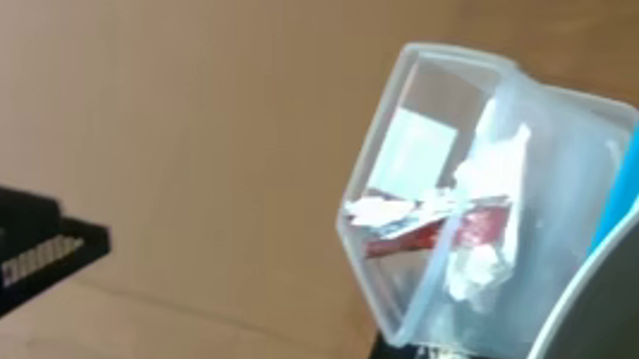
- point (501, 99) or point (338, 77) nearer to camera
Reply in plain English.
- Pretty sure it's point (501, 99).
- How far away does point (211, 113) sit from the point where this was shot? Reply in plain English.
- 1058 mm from the camera.
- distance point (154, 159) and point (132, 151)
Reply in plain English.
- approx 26 mm
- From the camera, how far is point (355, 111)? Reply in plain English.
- 1076 mm.
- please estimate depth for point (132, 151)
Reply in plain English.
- Approximately 1054 mm.
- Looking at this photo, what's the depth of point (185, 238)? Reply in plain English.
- 1076 mm, roughly.
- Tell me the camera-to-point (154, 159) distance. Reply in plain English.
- That's 1058 mm.
